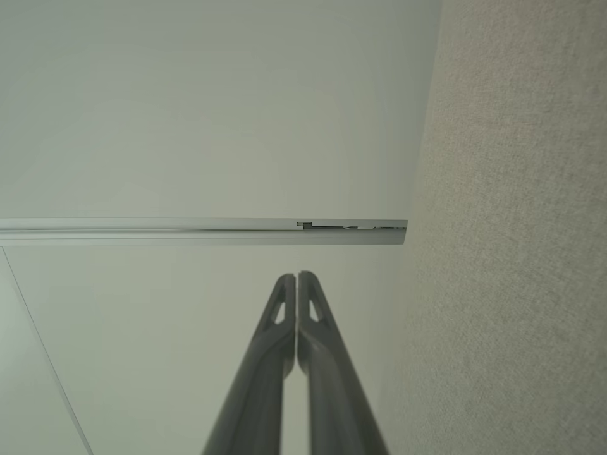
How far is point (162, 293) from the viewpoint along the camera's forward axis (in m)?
0.683

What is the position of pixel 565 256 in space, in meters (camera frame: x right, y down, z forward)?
(0.132, 0.015, 0.158)

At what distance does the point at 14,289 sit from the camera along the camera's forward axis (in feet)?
2.148

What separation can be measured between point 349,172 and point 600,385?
0.516 meters

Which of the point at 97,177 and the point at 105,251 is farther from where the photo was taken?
the point at 105,251

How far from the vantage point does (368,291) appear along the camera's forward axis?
708mm

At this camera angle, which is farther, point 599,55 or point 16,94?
point 16,94

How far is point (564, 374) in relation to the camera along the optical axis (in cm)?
15.1

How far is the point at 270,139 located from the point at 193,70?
6.55 inches

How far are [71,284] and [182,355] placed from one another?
0.298 metres

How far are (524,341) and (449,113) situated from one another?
210 millimetres

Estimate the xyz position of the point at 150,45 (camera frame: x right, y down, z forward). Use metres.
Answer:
(-0.248, -0.294, 0.515)

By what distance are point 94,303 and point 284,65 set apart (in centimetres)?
64.4

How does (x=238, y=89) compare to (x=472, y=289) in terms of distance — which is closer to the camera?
(x=472, y=289)

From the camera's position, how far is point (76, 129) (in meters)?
0.549

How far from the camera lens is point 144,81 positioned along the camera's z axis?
1.745 feet

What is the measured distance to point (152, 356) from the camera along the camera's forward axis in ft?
2.407

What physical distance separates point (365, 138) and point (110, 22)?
0.458 metres

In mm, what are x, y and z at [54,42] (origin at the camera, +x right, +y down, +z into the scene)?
(-404, -301, 502)

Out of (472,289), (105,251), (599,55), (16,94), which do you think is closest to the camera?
(599,55)

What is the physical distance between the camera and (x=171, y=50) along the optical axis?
52.0 centimetres

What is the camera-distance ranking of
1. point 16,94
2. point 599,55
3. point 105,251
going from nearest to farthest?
1. point 599,55
2. point 16,94
3. point 105,251

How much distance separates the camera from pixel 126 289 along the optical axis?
67.7 centimetres
